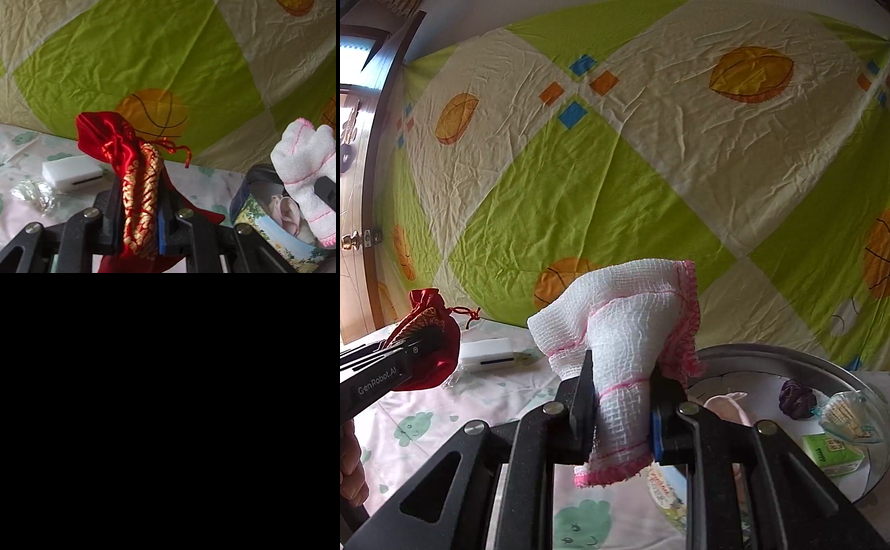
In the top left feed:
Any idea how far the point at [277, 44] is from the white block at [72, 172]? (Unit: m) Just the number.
0.453

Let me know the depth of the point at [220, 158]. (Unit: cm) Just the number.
44.3

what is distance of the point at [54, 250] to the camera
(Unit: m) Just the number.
0.061

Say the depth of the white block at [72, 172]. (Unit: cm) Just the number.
25.4

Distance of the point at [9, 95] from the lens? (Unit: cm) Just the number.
30.4

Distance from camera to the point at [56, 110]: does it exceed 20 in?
no

